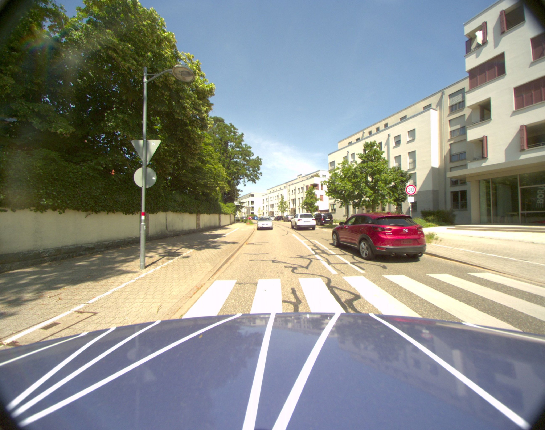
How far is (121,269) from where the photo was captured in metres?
5.72

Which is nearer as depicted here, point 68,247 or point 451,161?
point 68,247

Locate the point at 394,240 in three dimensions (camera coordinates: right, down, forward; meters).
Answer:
(3.13, 0.60, 4.96)

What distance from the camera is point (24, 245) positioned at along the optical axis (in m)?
5.44

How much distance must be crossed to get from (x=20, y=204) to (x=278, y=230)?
51.4 feet

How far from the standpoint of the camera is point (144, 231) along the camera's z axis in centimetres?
960

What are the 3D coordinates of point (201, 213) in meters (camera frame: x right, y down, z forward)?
(-5.67, -0.32, 15.15)

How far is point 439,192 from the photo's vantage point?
2354 centimetres

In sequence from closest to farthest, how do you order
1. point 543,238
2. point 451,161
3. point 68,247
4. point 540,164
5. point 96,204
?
point 68,247
point 96,204
point 543,238
point 540,164
point 451,161

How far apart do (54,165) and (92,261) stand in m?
3.25

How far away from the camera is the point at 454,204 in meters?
22.3

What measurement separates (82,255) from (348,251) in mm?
10204

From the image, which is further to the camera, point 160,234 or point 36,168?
point 160,234

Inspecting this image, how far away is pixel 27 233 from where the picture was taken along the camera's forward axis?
5.49 metres

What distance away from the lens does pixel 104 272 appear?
215 inches

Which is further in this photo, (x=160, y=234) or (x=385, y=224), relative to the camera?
(x=160, y=234)

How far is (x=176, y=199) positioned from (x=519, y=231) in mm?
20389

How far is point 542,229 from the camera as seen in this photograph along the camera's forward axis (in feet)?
34.7

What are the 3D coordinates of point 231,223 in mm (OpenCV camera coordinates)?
(-6022, 837, 27160)

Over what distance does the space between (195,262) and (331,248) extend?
585 cm

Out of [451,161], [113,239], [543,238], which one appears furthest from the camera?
[451,161]

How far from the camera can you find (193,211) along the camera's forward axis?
45.8ft

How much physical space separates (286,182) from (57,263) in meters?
64.8
